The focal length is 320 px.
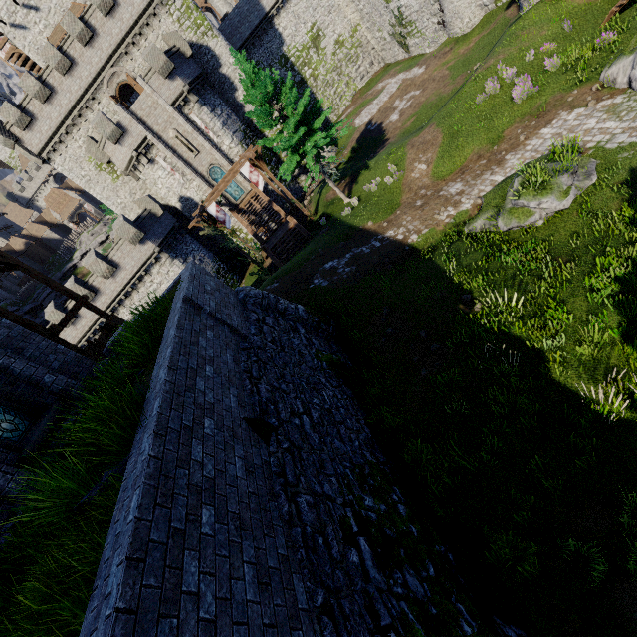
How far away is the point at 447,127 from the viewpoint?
19.3 m

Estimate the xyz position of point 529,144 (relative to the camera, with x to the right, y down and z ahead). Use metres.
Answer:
(9.64, -7.95, 14.59)

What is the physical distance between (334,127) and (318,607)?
78.6 feet

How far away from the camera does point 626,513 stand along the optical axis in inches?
221

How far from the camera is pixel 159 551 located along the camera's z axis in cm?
299

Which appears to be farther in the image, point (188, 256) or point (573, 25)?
point (188, 256)

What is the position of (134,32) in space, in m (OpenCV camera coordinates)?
(-15.92, -24.81, 27.61)

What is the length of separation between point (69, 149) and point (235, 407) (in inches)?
1449

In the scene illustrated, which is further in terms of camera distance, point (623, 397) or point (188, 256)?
point (188, 256)

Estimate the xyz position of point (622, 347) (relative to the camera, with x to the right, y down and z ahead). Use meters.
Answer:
(6.81, 0.66, 7.14)

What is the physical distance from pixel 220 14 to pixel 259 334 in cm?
8240

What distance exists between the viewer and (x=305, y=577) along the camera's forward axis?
13.2 feet

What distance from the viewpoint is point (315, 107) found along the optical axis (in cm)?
2091

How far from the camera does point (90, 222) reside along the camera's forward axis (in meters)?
61.6

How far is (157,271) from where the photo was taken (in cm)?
2959

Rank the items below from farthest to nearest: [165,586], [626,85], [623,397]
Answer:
1. [626,85]
2. [623,397]
3. [165,586]

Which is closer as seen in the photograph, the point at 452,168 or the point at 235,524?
the point at 235,524

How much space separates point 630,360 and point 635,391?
94 centimetres

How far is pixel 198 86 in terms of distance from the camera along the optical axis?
2883cm

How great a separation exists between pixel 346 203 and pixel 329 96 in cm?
2623

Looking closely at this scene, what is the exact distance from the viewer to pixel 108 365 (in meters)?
9.16

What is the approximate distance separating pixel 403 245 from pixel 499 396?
33.5 ft

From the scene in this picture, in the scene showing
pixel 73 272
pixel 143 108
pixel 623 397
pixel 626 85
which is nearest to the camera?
pixel 623 397
